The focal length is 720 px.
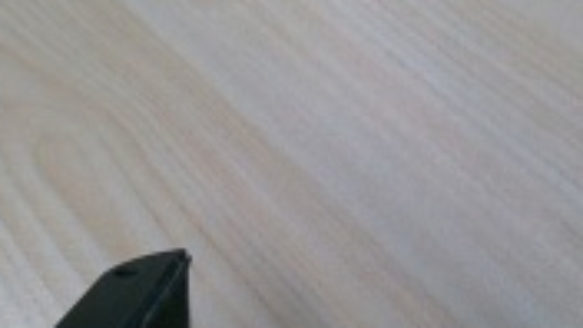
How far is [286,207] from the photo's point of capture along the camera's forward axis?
143mm

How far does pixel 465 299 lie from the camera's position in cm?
12.7

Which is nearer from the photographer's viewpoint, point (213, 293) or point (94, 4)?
point (213, 293)

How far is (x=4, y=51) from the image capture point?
17.7 centimetres

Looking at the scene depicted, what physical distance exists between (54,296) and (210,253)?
0.032 meters

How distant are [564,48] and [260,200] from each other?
0.070m

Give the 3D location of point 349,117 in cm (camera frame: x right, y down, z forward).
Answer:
(1.2, -0.9, 15.0)

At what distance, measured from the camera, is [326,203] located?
14.1 cm

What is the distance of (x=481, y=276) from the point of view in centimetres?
12.8

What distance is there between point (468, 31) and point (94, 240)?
89 mm

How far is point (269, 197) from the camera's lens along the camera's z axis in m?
0.144

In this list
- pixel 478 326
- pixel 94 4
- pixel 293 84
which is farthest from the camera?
pixel 94 4

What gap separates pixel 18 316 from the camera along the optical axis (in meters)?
0.142

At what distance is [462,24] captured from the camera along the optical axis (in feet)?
0.512

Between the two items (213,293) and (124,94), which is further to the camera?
(124,94)

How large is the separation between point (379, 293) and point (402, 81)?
0.153 ft

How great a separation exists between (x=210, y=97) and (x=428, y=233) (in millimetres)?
57

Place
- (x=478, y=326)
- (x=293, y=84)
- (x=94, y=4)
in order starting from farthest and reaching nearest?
1. (x=94, y=4)
2. (x=293, y=84)
3. (x=478, y=326)

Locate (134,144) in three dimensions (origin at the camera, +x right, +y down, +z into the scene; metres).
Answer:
(-0.033, -0.004, 0.157)

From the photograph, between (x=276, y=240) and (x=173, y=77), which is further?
(x=173, y=77)

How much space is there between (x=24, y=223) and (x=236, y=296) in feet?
0.163

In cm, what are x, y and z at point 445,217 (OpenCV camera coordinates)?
(2.9, 1.0, 13.5)

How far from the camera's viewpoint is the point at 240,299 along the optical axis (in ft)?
0.443
